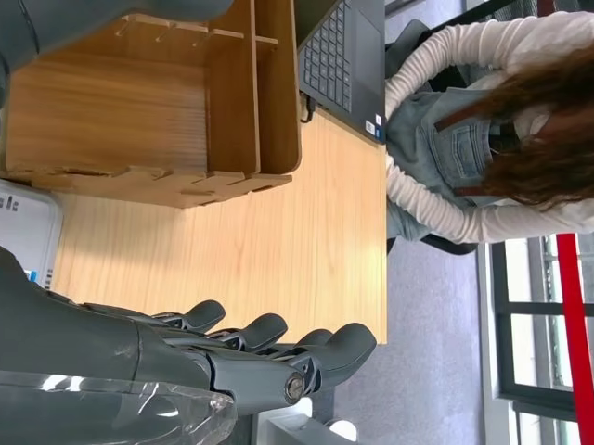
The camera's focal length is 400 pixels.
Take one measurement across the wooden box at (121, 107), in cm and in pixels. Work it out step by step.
Real size: about 19.6 cm
Opposite edges: (8, 113), (297, 99)
Size in the image = sqrt((297 - 8)^2 + (113 - 99)^2) = 289 px
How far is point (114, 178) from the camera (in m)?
0.26
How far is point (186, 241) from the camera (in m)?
0.37
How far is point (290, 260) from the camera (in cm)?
46.8
